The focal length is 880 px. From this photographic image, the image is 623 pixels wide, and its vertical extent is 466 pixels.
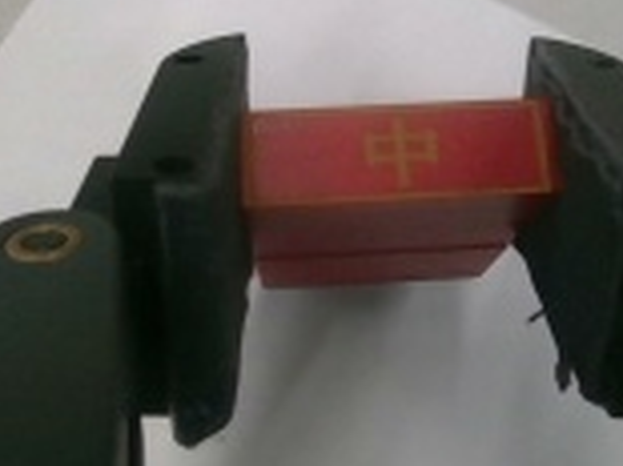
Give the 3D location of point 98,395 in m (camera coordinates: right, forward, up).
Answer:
(-0.015, 0.062, -0.011)

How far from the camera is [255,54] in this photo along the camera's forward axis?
0.482 feet

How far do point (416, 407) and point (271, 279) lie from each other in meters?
0.034

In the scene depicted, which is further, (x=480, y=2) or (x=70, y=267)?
(x=480, y=2)

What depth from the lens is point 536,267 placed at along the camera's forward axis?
0.108 metres

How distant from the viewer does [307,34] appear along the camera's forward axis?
0.148 m

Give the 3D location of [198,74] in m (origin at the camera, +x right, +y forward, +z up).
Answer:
(-0.013, 0.101, 0.019)

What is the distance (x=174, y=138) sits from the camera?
0.087 m

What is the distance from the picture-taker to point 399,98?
147 millimetres

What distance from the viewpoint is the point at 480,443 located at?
5.25 inches

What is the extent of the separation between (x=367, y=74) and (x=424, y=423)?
0.058 m

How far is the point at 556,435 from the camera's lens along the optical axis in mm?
134

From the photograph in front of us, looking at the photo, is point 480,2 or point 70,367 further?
point 480,2

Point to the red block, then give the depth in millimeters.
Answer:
(391, 182), 98 millimeters

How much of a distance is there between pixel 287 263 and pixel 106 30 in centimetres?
6.0

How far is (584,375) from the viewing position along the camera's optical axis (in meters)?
0.093

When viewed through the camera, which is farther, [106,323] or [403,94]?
[403,94]

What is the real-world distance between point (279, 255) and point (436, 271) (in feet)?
0.083
